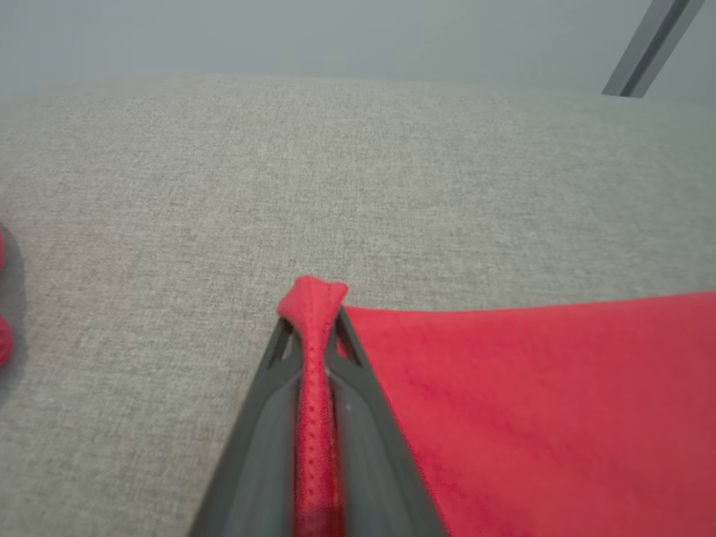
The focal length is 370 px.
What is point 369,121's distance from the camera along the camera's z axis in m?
0.21

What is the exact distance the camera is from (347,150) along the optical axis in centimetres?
18.3

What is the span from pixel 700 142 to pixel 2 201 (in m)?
0.36

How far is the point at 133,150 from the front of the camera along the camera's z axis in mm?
176

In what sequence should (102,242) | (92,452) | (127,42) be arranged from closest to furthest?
(92,452) → (102,242) → (127,42)

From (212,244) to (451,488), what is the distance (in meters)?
0.11

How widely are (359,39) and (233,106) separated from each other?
0.34m

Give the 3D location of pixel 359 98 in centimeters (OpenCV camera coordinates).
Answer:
(0.0, -10.7, 23.3)

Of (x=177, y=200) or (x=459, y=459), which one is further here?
(x=177, y=200)

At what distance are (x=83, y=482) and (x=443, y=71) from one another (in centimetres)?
56.2

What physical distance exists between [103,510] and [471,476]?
88 millimetres

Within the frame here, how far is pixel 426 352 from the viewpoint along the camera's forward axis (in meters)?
0.11

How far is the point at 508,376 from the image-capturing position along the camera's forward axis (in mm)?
104

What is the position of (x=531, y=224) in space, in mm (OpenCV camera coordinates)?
(67, -17, 149)

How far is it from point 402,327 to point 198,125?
164 mm

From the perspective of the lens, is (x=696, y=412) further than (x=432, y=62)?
No

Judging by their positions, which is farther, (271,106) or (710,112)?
(710,112)

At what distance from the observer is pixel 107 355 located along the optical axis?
10.1 centimetres

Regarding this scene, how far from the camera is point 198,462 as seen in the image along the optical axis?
85 mm

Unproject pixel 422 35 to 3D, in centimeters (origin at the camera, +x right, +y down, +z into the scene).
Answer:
(8.1, -29.5, 47.6)

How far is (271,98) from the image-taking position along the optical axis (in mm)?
225

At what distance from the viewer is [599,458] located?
91 mm

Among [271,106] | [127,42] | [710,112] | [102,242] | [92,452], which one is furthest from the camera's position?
[127,42]
